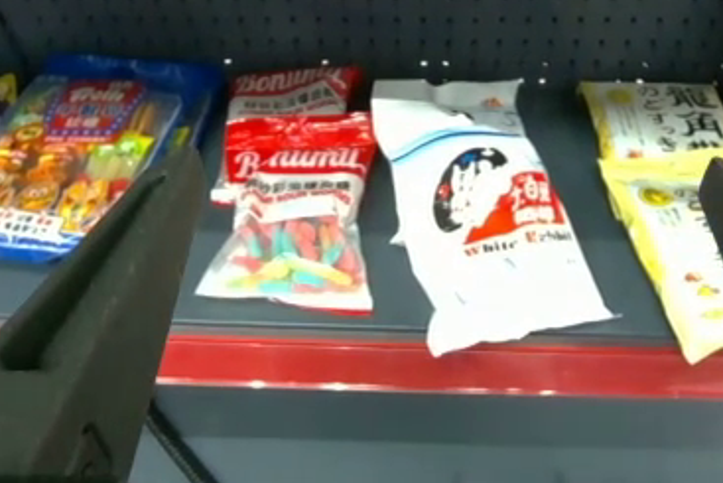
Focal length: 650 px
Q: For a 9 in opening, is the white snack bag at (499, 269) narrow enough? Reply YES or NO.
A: YES
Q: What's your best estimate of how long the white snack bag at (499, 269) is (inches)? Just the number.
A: 6.4
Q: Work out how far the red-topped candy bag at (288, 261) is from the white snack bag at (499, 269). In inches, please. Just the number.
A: 5.7
